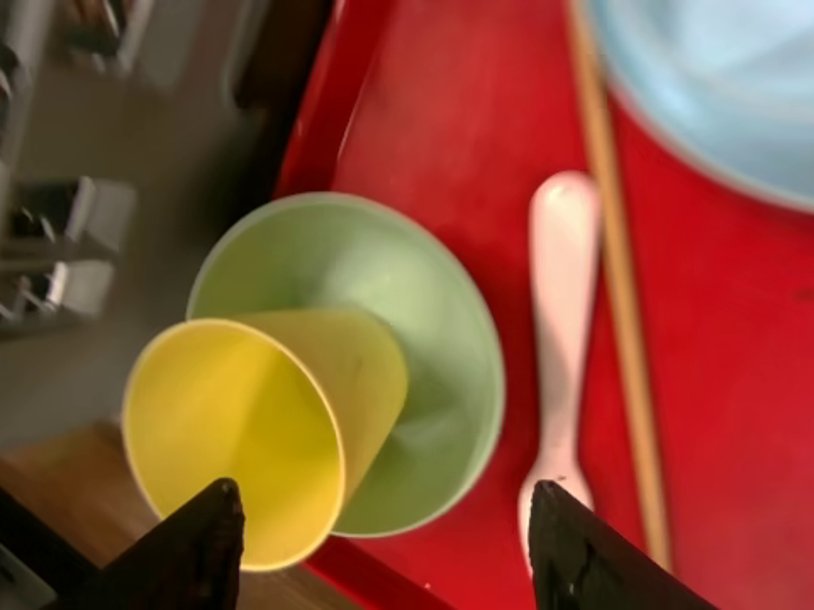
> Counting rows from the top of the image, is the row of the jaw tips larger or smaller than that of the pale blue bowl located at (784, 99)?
Larger.
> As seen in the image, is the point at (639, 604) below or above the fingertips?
Below.
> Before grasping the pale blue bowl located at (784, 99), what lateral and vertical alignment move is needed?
11.8 centimeters to the right; 5.9 centimeters up.
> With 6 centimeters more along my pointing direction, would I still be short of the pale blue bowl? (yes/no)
Yes.
